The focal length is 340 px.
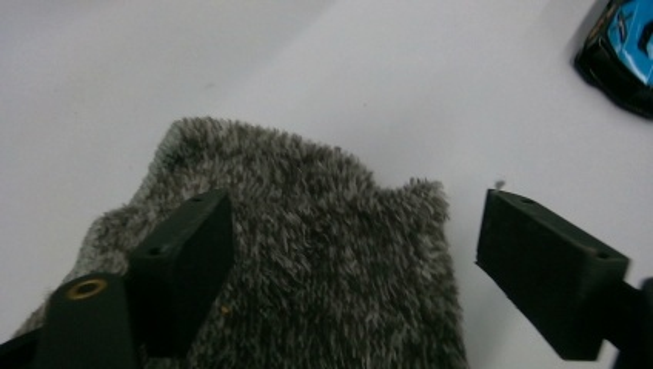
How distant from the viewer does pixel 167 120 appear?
168 mm

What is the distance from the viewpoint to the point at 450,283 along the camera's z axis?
10.3 cm

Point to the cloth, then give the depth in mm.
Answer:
(324, 231), 114 mm

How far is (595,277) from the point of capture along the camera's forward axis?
61 millimetres

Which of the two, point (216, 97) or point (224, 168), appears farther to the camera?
point (216, 97)

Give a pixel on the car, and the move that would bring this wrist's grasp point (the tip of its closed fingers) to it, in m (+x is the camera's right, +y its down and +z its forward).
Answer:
[621, 46], offset (0.120, -0.068, 0.033)

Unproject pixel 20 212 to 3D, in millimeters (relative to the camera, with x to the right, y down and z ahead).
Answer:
(-144, 13, 156)

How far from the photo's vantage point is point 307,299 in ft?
0.334

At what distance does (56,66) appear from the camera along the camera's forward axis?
187 mm

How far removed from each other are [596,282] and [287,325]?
0.076m

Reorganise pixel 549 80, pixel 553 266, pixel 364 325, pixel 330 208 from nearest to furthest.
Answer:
pixel 553 266 → pixel 364 325 → pixel 330 208 → pixel 549 80

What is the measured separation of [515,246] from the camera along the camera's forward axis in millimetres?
80

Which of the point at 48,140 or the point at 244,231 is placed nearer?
the point at 244,231

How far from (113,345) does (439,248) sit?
0.093 metres

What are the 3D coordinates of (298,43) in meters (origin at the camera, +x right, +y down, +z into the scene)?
(-0.015, -0.076, 0.179)

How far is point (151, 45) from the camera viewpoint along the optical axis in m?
0.187

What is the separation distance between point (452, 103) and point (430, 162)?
0.109 ft

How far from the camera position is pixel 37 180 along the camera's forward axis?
0.161 m

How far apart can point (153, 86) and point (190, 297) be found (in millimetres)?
146
